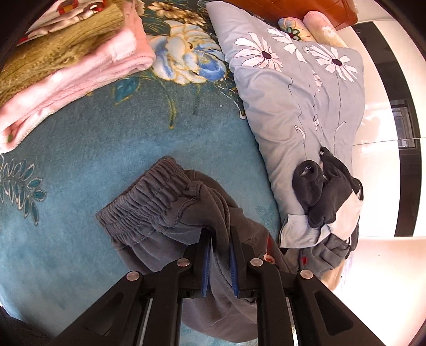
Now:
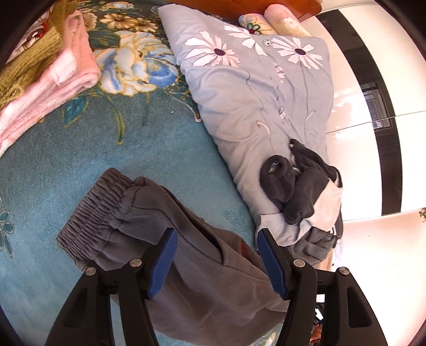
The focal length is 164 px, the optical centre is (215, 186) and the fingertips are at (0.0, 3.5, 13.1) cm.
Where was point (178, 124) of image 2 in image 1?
[226, 118]
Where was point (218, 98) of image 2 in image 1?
[264, 99]
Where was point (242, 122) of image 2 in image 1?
[283, 125]
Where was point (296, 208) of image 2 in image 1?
[320, 213]
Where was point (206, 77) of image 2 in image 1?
[254, 78]
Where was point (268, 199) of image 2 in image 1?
[297, 200]
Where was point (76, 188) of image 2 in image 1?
[123, 164]
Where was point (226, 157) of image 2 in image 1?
[265, 155]
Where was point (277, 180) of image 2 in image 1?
[308, 184]
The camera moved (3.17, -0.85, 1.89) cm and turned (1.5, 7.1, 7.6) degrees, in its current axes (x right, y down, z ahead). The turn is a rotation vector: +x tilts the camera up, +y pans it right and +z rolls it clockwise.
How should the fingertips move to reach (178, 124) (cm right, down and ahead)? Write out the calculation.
Same point in image 1: (226, 118)
Lens distortion: too large to triangulate
Depth ≈ 26.5 cm
Right of the camera ≈ -6.4 cm
Down from the camera ≈ -10.9 cm
Offset = (right, down, depth) - fingertips = (-6.4, -10.9, 26.5) - (0.0, 3.5, 13.1) = (-6.4, -14.4, 13.4) cm
Between the fingers? no
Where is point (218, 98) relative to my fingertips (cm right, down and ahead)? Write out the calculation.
Same point in image 1: (264, 99)
Lens distortion: too large to triangulate
Depth ≈ 26.4 cm
Right of the camera ≈ 0.5 cm
Down from the camera ≈ -16.0 cm
Offset = (right, down, depth) - fingertips = (0.5, -16.0, 26.4) - (0.0, 3.5, 13.1) = (0.5, -19.5, 13.3) cm
Between the fingers? no
